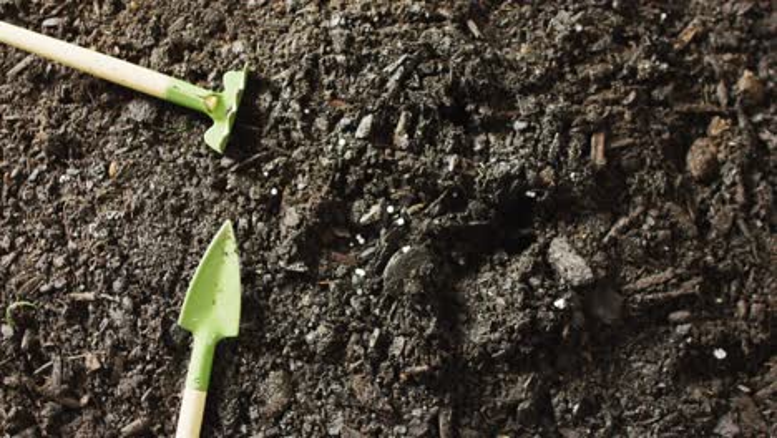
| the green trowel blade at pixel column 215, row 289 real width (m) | 0.03 |
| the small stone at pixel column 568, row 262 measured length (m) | 0.03 |
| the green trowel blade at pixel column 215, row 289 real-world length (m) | 0.06 |
